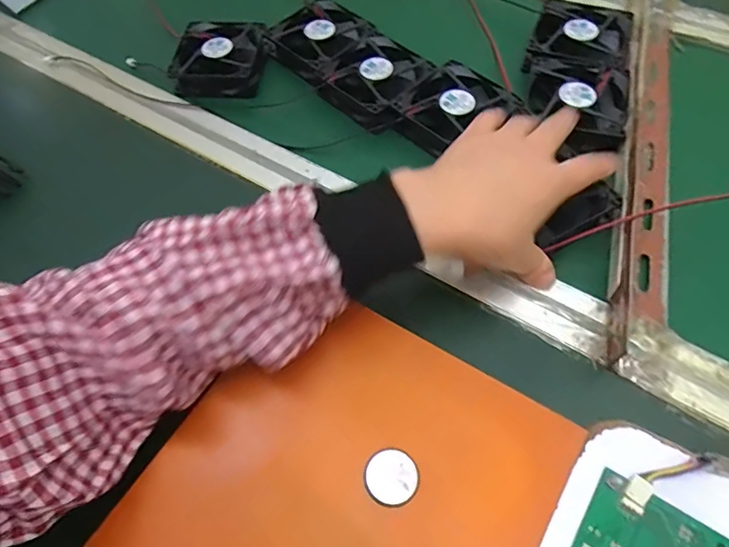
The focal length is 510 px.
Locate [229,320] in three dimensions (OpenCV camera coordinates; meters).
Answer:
(-0.069, 0.024, 0.258)

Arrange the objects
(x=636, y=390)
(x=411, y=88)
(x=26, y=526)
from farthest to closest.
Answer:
(x=411, y=88) > (x=636, y=390) > (x=26, y=526)

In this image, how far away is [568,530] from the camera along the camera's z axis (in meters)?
0.269

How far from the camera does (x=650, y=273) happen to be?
35.7 centimetres

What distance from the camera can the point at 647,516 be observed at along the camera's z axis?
26.8 centimetres

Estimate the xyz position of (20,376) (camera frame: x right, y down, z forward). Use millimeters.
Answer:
(-153, 46, 223)

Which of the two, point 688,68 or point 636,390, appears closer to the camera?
point 636,390

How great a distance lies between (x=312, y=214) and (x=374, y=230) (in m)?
0.037

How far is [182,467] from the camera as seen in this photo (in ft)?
0.957

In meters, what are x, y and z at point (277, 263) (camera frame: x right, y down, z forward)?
(-0.045, -0.005, 0.259)

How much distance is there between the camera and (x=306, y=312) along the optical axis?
284 mm

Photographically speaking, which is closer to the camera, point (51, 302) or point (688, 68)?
point (51, 302)

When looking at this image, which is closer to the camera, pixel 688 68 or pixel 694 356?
pixel 694 356

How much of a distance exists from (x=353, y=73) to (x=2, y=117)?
608mm

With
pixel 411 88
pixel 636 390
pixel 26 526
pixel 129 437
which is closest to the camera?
pixel 26 526

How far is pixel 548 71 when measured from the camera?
43.8 centimetres

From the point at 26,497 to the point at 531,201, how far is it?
11.47 inches

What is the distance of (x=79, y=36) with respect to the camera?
71.5 centimetres

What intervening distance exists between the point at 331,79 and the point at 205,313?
0.278m

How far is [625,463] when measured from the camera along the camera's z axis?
0.923 ft

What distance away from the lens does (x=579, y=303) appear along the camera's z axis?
1.158 ft

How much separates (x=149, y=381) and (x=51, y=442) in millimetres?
47

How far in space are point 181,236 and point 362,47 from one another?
0.301 meters
